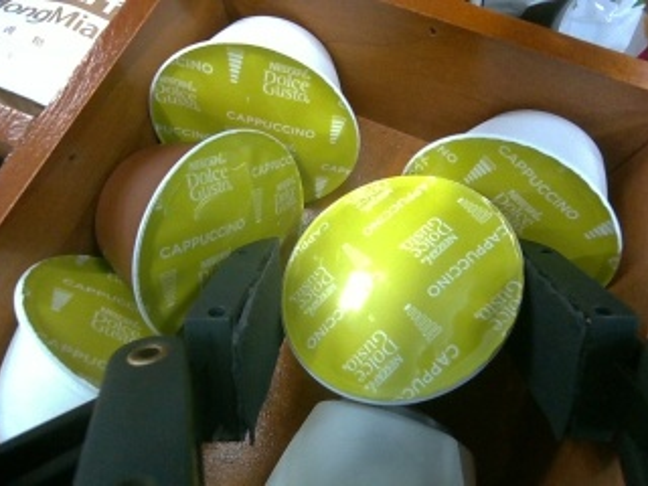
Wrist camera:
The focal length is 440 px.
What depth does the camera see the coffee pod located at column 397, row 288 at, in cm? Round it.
8
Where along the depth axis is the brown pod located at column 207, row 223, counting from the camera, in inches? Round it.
4
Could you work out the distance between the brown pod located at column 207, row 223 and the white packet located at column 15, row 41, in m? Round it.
0.07
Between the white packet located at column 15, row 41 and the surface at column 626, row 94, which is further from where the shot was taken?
white packet located at column 15, row 41
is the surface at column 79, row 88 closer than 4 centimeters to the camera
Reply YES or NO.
NO.
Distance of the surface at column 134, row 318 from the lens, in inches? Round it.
4
